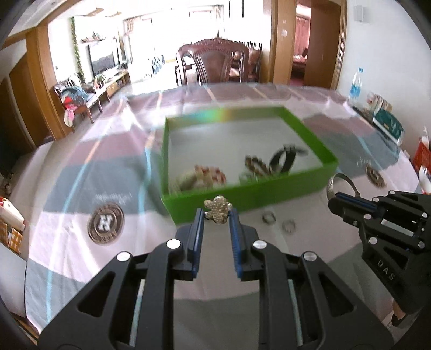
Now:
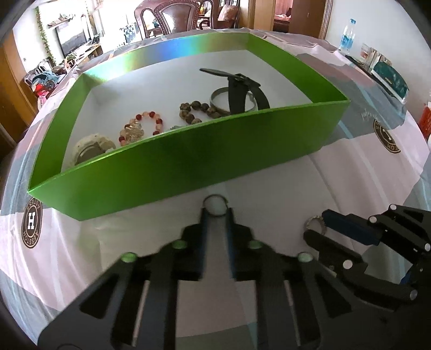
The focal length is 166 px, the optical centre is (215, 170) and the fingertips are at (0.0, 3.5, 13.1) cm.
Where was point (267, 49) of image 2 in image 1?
[294, 122]
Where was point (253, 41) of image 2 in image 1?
[285, 113]
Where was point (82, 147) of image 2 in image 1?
[190, 179]
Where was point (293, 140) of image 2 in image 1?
[308, 184]
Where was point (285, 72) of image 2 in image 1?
[304, 140]
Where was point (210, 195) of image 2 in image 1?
[265, 211]
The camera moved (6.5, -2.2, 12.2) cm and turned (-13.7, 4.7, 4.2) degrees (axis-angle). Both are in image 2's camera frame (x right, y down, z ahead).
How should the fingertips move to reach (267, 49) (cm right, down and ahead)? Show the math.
Match in image 1: (294, 122)
Lens distortion: too large to triangulate
Depth by eye ≈ 17.9 cm
Right of the camera ≈ 7.2 cm
Down from the camera ≈ -17.0 cm
From the fingertips = (right, down, depth) − fingertips = (7.2, -17.0, 17.9) − (0.0, 3.5, 13.1) = (7.2, -20.5, 4.8) cm
If I closed now, would that point be between the fingertips? no
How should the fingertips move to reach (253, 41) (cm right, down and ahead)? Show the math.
Match in image 1: (285, 113)
Lens distortion: too large to triangulate
Depth by eye ≈ 19.7 cm
Right of the camera ≈ 5.9 cm
Down from the camera ≈ -20.5 cm
From the fingertips = (right, down, depth) − fingertips = (5.9, -20.5, 19.7) − (0.0, 3.5, 13.1) = (5.9, -24.0, 6.6) cm
If I closed now, would that point be between the fingertips? no
